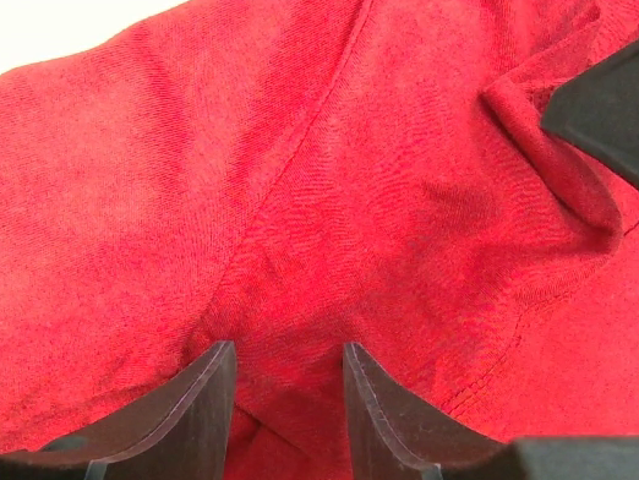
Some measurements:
1. How far to the side of the end effector does the red cloth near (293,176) lie?
right: 2 millimetres
